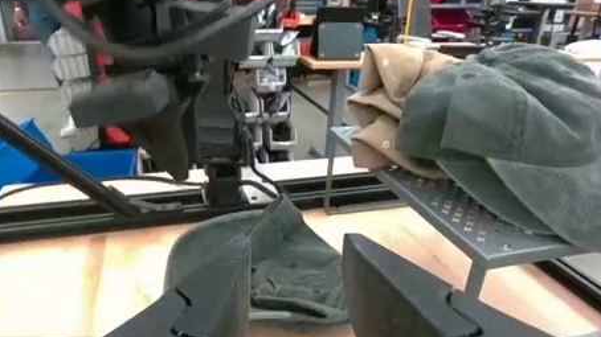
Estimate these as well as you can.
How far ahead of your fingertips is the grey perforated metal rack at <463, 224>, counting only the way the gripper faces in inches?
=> 9.5 in
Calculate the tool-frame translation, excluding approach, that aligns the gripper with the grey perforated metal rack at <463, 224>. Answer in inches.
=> right by 6.9 in; down by 4.5 in
